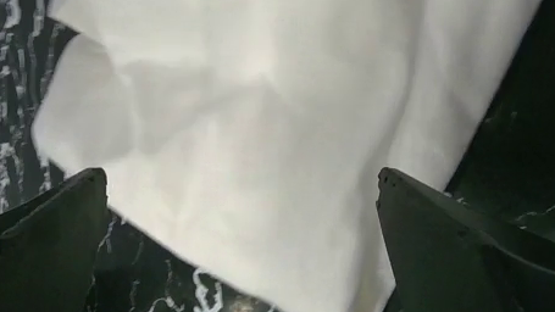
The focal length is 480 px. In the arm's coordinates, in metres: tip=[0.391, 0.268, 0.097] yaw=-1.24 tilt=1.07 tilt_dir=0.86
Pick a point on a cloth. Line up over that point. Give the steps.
Cloth: pixel (243, 85)
Spot straight below the gripper: (332, 166)
Offset right in the picture ≈ -0.052 m
Offset up in the picture ≈ 0.035 m
Picture right, in the arm's axes = (cos(yaw), sin(yaw)) = (cos(-1.24), sin(-1.24)) = (0.325, -0.946)
Picture up, in the arm's axes = (-sin(yaw), cos(yaw)) = (0.946, 0.325)
Move = offset right * picture right + offset up * picture up = -0.052 * (0.325, -0.946) + 0.035 * (0.946, 0.325) = (0.016, 0.061) m
New position = tip + move = (0.391, 0.268) + (0.016, 0.061) = (0.407, 0.329) m
Length of the move = sqrt(0.016^2 + 0.061^2) = 0.063 m
Lined up before moving (within 0.02 m)? 0.063 >= 0.02, so no
